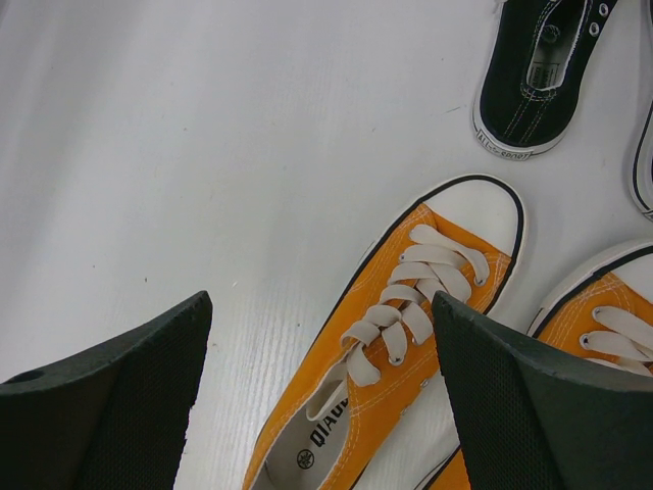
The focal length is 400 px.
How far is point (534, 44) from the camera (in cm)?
24.1
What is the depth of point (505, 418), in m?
0.09
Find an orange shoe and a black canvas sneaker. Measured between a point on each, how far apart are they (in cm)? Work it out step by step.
Orange shoe: pixel (456, 242), depth ≈ 23.8 cm
Black canvas sneaker: pixel (526, 99), depth ≈ 22.4 cm
Difference in the image plane ≈ 8.8 cm
Depth difference = 23.8 - 22.4 = 1.4 cm
Straight-line distance = √(difference in the image plane² + depth difference²) = √(8.8² + 1.4²) = 8.9 cm
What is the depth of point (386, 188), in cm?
30.2
